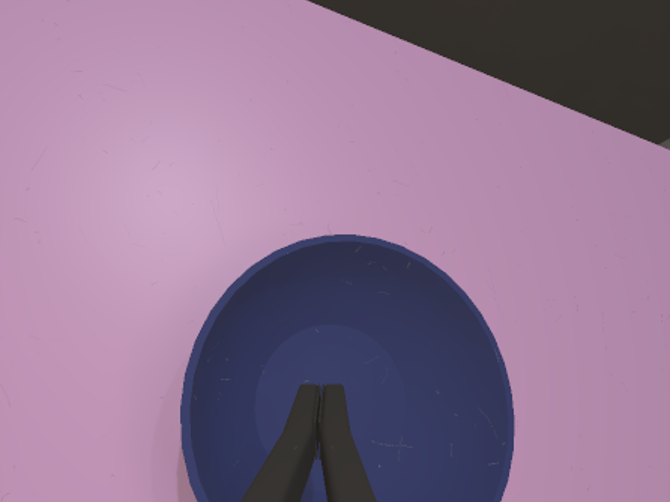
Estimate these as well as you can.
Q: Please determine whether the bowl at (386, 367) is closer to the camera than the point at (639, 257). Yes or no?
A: Yes.
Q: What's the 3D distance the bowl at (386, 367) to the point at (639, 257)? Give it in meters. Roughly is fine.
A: 0.19 m.
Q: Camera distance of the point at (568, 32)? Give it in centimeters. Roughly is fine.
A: 60 cm.
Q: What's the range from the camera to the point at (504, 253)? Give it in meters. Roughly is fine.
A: 0.27 m.
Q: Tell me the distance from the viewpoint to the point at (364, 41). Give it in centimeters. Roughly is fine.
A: 29 cm.
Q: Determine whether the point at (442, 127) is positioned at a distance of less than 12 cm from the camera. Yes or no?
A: No.
